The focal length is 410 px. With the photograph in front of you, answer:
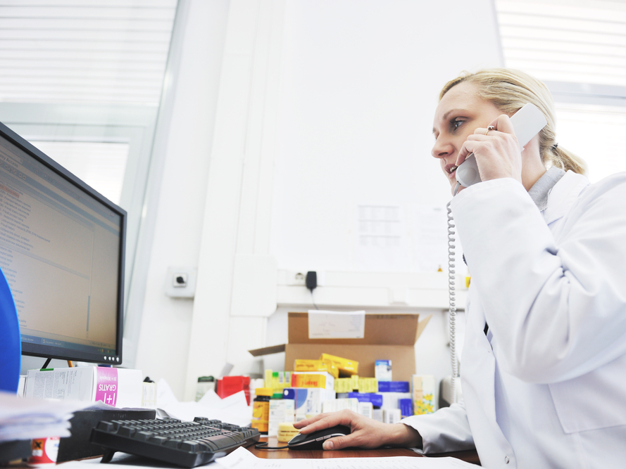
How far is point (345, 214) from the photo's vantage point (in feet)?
6.61

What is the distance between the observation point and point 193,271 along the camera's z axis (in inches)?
70.6

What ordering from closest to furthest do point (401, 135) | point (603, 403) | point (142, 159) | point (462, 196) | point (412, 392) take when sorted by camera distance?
point (603, 403) → point (462, 196) → point (412, 392) → point (142, 159) → point (401, 135)

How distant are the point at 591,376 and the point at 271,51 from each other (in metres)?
1.98

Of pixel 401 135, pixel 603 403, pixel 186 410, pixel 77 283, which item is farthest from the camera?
pixel 401 135

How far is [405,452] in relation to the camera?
34.0 inches

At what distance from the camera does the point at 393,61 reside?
2.28m

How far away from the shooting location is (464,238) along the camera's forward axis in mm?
718

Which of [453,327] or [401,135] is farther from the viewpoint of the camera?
[401,135]

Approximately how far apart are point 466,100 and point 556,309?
644mm

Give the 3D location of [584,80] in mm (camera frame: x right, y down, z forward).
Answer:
(1673, -949, 2521)

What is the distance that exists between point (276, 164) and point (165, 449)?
1.56m

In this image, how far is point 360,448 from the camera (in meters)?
0.87

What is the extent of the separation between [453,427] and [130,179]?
4.99 feet

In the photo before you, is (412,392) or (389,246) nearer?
(412,392)

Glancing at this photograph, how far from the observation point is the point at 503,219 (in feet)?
2.16

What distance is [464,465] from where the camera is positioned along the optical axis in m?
0.68

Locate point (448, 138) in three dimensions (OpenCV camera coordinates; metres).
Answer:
(0.35, -0.25, 1.06)

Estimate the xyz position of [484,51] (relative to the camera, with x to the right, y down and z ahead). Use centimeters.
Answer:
(97, -103, 232)

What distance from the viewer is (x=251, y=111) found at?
2002mm

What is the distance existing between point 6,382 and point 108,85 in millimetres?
1550

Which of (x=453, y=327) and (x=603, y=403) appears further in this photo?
(x=453, y=327)

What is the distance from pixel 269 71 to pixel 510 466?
191 cm
